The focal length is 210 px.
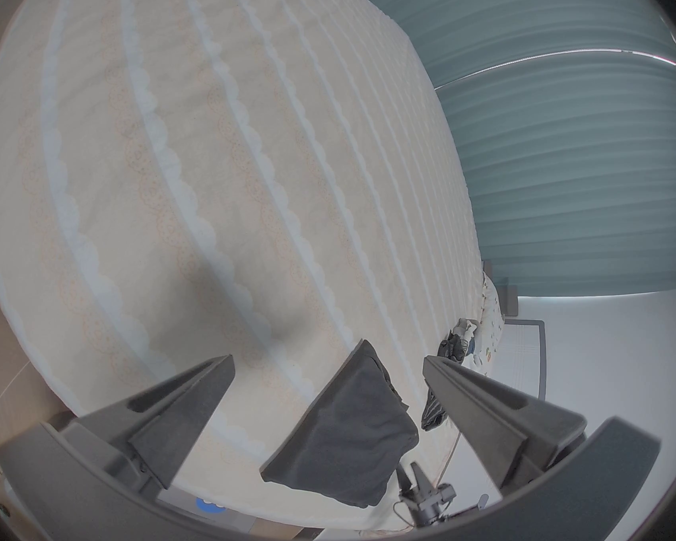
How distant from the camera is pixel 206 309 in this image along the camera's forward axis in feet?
0.424

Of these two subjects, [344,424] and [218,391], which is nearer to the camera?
[218,391]

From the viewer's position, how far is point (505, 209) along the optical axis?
3.919 feet

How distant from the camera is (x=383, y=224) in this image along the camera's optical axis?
0.302 meters

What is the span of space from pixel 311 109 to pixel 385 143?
0.555 ft

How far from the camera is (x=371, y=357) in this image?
0.822 feet

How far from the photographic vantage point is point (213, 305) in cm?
13.3

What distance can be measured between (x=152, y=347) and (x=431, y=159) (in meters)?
0.684

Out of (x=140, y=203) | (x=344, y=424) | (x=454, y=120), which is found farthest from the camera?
(x=454, y=120)

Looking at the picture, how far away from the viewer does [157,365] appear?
101 millimetres

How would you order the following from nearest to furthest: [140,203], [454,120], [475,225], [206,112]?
[140,203], [206,112], [454,120], [475,225]

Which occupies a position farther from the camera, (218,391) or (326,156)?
(326,156)

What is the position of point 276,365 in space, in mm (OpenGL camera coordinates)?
(-54, -85, -169)

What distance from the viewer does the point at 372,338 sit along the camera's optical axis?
10.89 inches

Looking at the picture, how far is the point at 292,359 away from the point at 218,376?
111mm

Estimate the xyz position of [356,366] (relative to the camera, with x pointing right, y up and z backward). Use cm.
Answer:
(2.3, -11.3, -23.2)

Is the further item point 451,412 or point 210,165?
point 210,165

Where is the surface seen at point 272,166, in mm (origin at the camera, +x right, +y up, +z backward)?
(-59, 95, -169)

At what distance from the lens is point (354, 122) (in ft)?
0.855

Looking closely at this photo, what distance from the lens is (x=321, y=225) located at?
0.696ft

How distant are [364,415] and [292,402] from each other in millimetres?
113

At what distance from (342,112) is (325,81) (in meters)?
0.051

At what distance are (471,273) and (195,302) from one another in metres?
1.042
